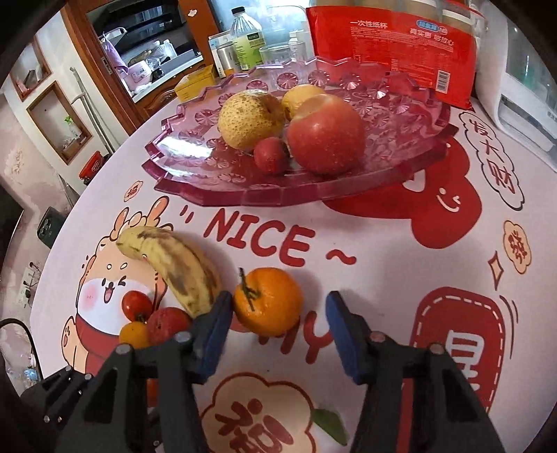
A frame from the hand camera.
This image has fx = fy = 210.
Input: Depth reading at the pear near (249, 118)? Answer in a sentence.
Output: It's roughly 0.162 metres from the lens.
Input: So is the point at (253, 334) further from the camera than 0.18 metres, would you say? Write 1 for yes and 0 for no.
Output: 0
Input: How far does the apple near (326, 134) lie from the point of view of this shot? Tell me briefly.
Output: Roughly 0.129 metres from the viewpoint.
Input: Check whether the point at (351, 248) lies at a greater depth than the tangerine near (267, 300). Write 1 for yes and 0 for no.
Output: 1
